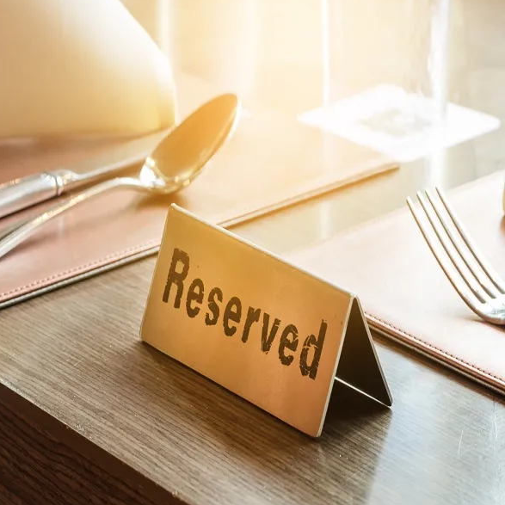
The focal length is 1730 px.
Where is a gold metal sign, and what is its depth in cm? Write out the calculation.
Location: (256, 323)
Opposite edges: (157, 261), (389, 404)
Apparent size = √((389 - 157)² + (404 - 261)²) = 273 px
True size ≈ 11.5 cm
Depth = focal length × true size / apparent size = 1730 × 11.5 / 273 = 72.9 cm
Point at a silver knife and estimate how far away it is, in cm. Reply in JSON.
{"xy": [9, 198], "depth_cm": 87.1}
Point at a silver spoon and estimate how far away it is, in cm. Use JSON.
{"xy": [151, 180], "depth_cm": 90.4}
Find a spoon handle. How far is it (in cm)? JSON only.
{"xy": [13, 234], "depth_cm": 83.9}
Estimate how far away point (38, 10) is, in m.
0.975
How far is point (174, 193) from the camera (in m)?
0.910
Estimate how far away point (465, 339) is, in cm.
75.9
